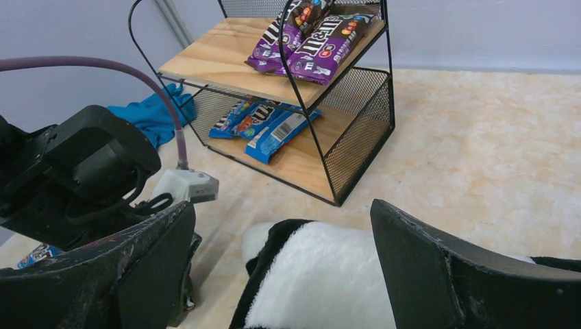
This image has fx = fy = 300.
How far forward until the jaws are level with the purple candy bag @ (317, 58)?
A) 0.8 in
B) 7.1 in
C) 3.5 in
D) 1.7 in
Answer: B
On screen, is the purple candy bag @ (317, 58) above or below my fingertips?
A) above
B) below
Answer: A
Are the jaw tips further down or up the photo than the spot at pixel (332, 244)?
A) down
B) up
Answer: B
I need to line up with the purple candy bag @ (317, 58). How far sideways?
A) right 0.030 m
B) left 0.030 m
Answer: A
